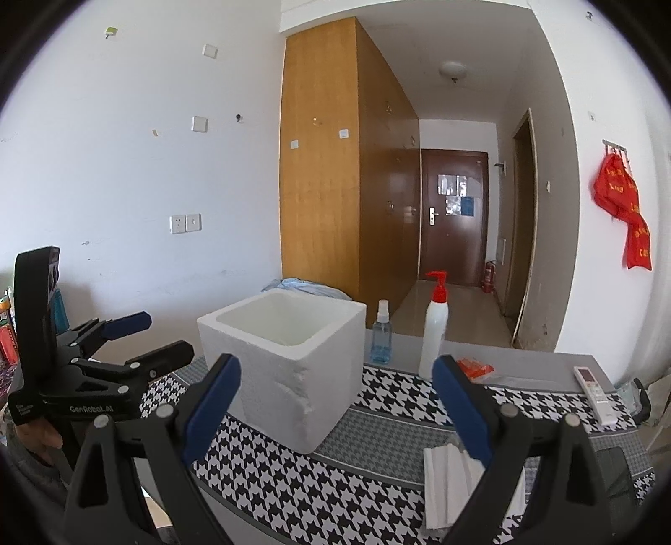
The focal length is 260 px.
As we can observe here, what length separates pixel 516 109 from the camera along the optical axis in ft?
5.414

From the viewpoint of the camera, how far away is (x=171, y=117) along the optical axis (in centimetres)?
84.6

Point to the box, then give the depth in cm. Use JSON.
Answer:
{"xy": [289, 356], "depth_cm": 24.2}

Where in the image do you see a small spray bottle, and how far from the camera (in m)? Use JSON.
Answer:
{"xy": [381, 335], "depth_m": 0.495}

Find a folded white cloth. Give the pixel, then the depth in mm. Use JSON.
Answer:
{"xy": [453, 478], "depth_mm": 210}

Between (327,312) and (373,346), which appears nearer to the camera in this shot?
(327,312)

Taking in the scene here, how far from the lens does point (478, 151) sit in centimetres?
298.6

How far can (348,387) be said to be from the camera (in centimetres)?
36.2

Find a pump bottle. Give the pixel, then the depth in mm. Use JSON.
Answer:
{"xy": [434, 331], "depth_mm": 414}

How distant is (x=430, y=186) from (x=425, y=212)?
15.98 inches

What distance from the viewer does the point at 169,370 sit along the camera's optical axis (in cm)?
13.8

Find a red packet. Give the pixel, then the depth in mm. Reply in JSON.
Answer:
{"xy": [476, 369], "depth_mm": 416}

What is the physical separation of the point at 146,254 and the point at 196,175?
47.1cm

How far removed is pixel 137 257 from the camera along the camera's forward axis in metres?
0.878

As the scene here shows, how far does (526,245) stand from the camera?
2138 mm

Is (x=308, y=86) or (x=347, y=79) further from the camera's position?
(x=308, y=86)

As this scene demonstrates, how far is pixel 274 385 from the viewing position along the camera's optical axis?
262 mm

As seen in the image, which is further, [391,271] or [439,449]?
[391,271]

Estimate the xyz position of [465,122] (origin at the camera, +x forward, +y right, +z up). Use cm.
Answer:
(293.0, 195.3, 244.6)

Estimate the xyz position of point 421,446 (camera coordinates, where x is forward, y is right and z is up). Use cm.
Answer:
(29.1, 11.9, -22.3)

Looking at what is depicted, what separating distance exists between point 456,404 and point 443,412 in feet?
1.106

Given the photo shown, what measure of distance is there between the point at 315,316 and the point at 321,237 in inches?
50.45

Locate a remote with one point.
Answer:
[595, 394]
